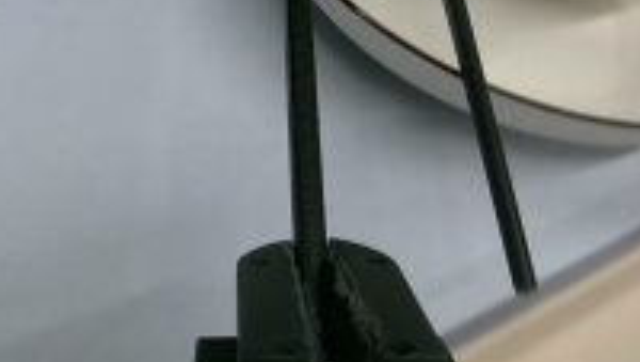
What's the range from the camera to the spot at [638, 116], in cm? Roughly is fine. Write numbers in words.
twenty-three centimetres
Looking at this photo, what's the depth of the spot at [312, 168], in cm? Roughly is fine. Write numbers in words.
eleven centimetres
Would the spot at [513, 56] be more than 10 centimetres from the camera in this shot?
yes
